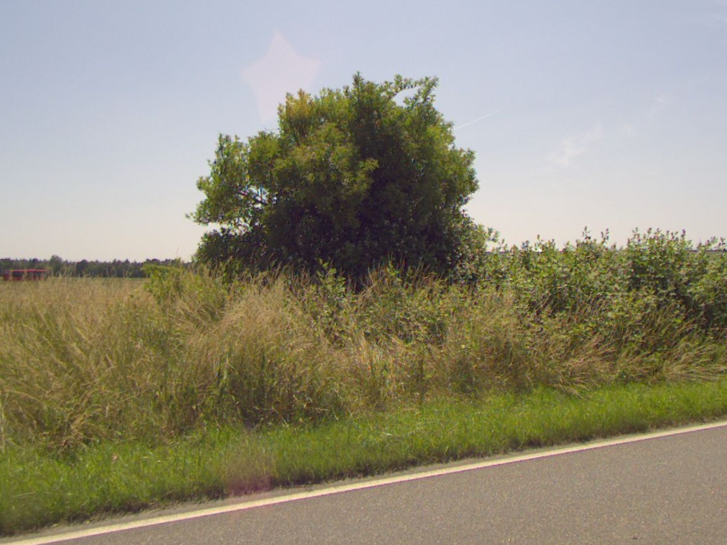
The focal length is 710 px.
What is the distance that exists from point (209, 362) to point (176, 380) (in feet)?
1.61

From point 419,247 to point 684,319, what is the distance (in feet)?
16.0

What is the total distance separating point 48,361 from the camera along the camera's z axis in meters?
7.89

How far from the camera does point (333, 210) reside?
1401 centimetres

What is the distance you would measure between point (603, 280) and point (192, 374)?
8734mm

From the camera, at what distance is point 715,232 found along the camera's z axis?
15.5 meters

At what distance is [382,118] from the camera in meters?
15.1

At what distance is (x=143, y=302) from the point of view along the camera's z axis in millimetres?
11602

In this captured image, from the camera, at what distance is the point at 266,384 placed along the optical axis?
7.64 meters

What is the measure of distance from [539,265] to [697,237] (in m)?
3.92

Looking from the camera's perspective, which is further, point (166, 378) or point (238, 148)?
point (238, 148)

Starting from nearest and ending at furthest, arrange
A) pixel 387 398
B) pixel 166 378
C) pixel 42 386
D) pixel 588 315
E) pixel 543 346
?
pixel 42 386
pixel 166 378
pixel 387 398
pixel 543 346
pixel 588 315

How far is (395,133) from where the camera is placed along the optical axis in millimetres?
15072

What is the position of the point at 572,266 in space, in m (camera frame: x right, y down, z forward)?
(4.02, -0.11, 14.27)

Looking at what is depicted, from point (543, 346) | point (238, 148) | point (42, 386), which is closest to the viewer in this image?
point (42, 386)

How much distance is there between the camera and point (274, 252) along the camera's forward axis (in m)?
14.9

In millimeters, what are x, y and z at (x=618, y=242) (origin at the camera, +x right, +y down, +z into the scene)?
(5075, -583, 14852)

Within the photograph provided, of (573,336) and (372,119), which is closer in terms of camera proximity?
(573,336)

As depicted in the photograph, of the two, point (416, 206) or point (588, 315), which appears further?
point (416, 206)

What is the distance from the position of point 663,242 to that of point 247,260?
8112 millimetres

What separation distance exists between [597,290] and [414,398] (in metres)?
5.97

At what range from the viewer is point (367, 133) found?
588 inches

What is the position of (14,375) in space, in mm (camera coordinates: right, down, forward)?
(-3587, 1014, 7014)
